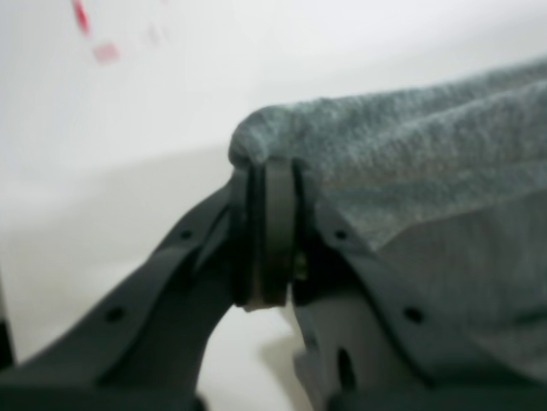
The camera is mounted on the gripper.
Given 67 cm, is the surface at (38,18) nearer the camera than that? (yes/no)
Yes
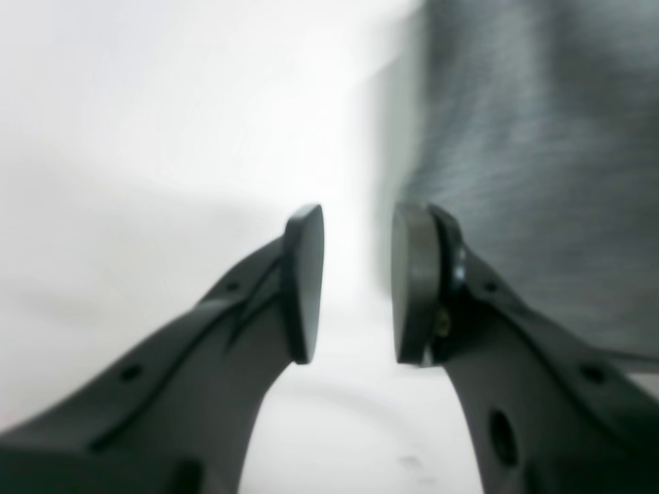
Given 32 cm, is the surface at (442,146) nearer the camera than that? (yes/no)
Yes
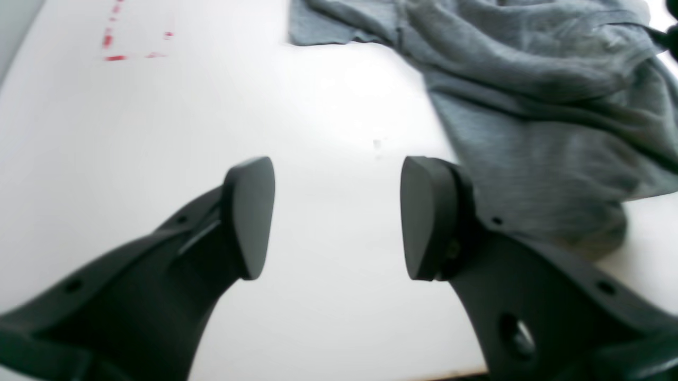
Given 40 cm, is the t-shirt at (529,106) nearer the camera than that? (yes/no)
Yes
